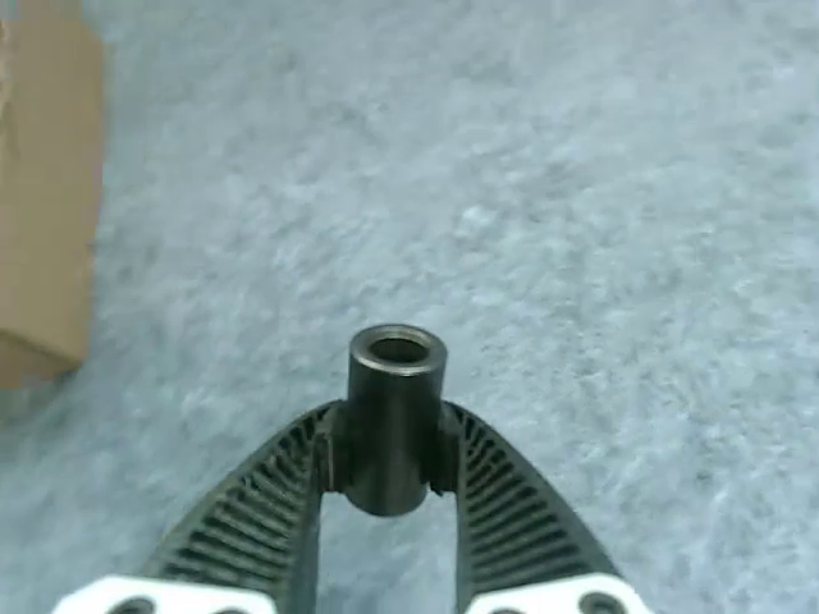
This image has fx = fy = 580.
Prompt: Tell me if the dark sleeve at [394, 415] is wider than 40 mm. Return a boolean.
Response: false

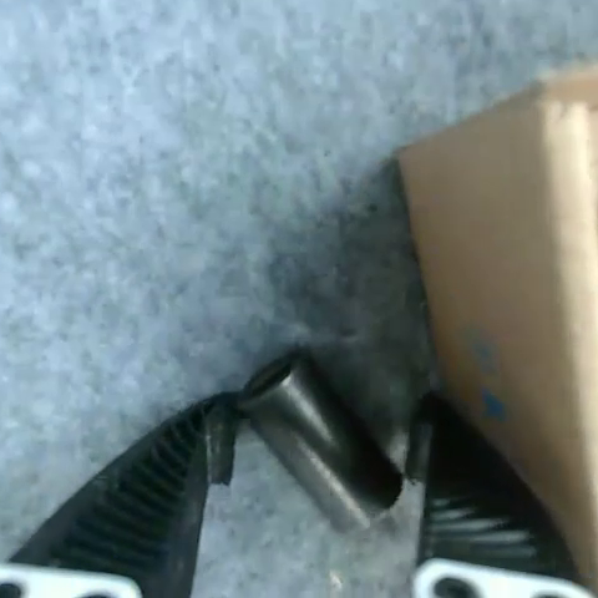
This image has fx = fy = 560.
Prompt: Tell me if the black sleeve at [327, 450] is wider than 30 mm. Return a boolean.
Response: false

